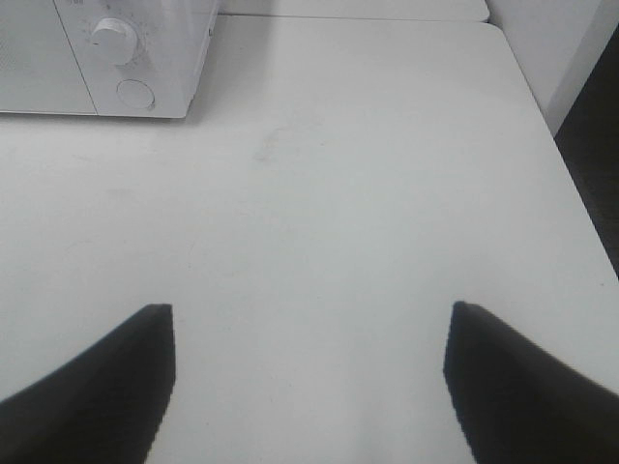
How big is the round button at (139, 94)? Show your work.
Real span ≈ 3.6 cm
Opposite edges: (117, 94), (153, 94)
Span in the image = 153 − 117 = 36 px
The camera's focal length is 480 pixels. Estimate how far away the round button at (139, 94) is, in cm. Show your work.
Distance = focal length × real span ÷ span in the image = 480 × 3.6 ÷ 36 = 48.0 cm
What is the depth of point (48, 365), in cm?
35.5
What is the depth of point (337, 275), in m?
0.407
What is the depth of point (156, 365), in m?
0.106
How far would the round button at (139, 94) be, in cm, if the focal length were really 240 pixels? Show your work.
Distance = focal length × real span ÷ span in the image = 240 × 3.6 ÷ 36 = 24.0 cm
